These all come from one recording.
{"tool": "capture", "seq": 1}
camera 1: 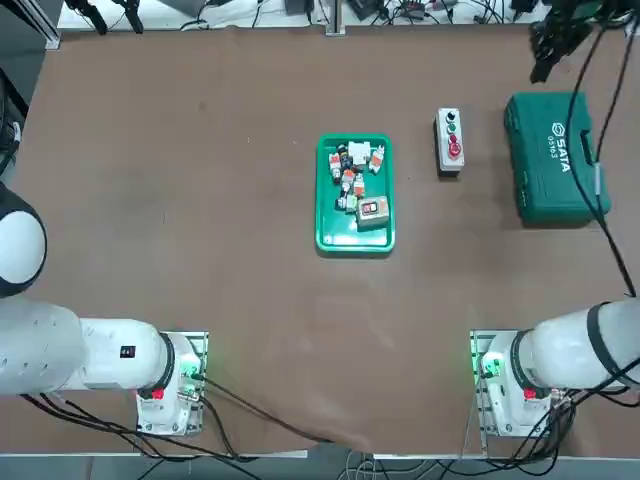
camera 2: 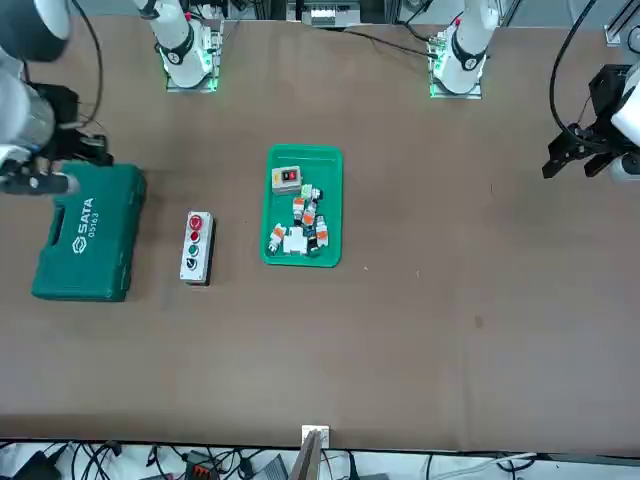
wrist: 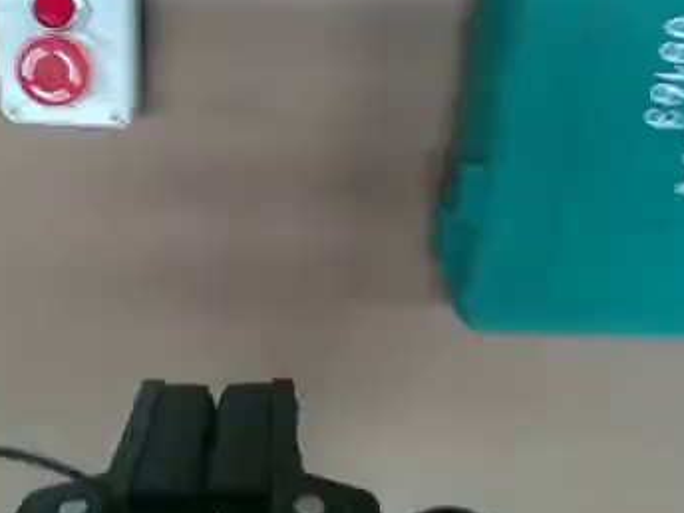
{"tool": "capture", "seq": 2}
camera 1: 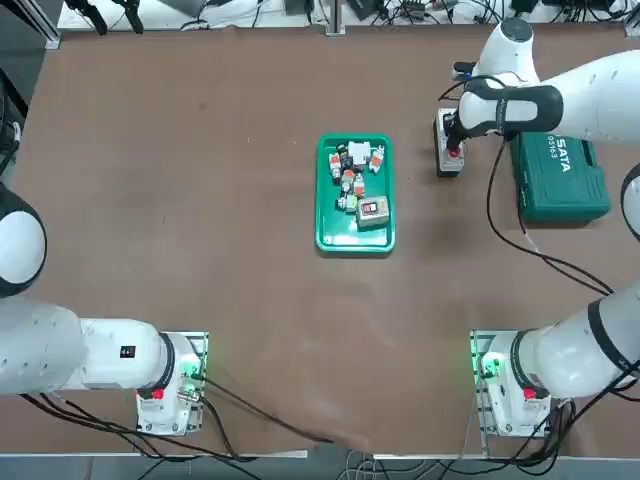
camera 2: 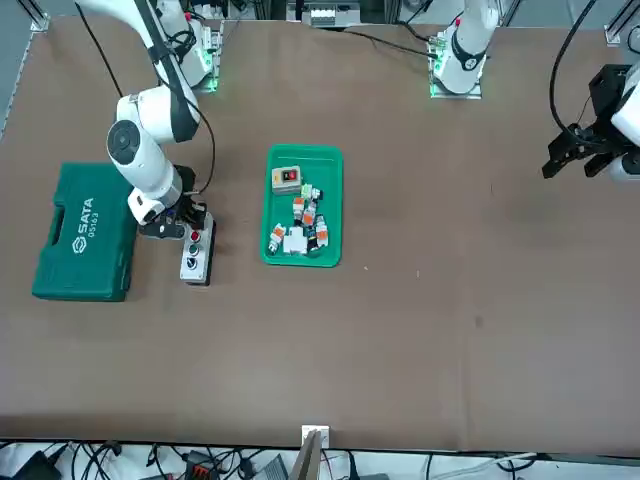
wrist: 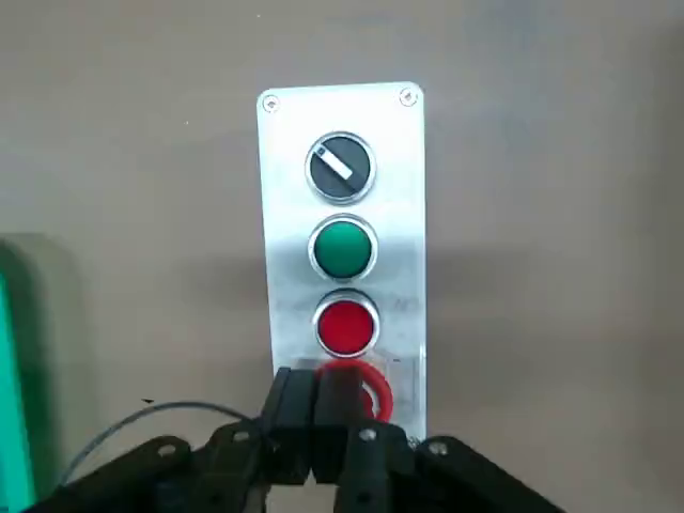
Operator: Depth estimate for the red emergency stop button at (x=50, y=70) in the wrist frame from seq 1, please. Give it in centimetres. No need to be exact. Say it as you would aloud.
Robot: forty-one centimetres
